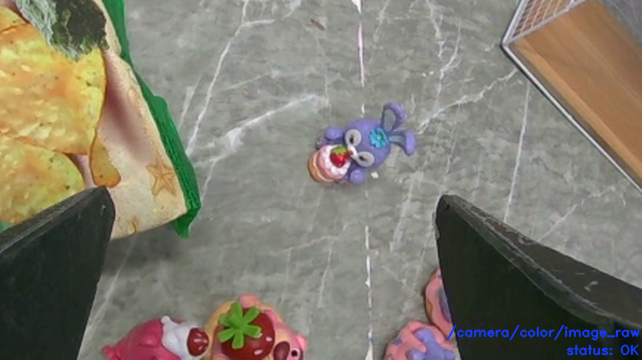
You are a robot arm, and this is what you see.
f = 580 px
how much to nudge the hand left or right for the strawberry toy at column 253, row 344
1.6cm to the left
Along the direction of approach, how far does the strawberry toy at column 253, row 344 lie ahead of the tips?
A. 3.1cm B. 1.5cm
A. 3.1cm
